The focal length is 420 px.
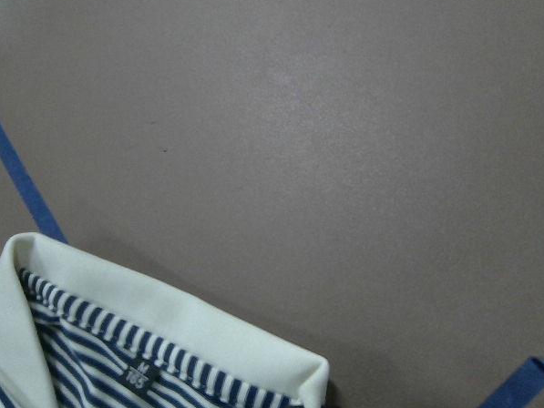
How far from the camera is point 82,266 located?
19.2 cm

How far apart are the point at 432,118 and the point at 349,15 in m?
0.08

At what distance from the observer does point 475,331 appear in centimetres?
16.3

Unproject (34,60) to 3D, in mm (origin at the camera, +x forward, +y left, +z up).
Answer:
(286, 160, 97)

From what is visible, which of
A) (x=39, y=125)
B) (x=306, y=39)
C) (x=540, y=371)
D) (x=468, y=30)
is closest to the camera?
(x=540, y=371)

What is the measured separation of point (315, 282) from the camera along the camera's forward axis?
185 millimetres

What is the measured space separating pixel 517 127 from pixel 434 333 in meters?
0.10

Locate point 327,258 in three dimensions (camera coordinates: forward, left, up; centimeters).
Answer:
(18.8, -2.5, -2.4)

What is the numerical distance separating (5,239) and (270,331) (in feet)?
0.53

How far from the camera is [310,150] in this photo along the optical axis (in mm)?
209

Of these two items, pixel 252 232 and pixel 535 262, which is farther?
pixel 252 232

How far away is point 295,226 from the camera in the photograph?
0.20 meters

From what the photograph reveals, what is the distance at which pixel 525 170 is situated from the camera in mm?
180

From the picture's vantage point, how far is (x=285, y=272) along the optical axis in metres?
0.19

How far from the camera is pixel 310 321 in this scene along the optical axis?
0.18 metres

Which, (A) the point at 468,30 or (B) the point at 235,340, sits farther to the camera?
(A) the point at 468,30

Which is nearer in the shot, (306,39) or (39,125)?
(306,39)

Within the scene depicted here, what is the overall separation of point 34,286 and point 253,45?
171 mm

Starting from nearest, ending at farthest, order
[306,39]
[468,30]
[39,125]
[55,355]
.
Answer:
[55,355] < [468,30] < [306,39] < [39,125]

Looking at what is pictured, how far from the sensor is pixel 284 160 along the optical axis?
21.1cm

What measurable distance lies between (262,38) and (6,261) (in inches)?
6.95

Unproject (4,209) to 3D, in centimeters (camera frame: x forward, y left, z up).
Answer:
(24.4, 15.4, -0.3)
